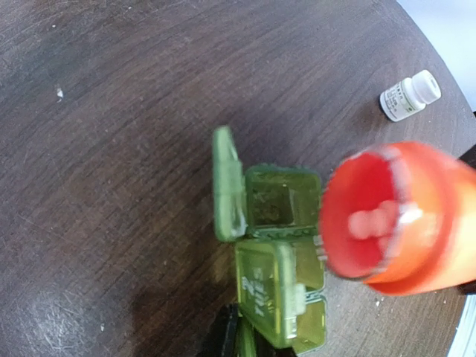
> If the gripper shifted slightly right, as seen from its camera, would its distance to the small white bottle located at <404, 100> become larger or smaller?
smaller
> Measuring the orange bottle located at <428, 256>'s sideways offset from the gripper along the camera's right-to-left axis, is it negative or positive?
negative
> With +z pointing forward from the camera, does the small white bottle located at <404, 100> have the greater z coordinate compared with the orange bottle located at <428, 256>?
yes
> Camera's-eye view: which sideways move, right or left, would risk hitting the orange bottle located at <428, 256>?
right
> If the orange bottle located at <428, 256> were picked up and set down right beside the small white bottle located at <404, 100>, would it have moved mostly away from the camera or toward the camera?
away from the camera
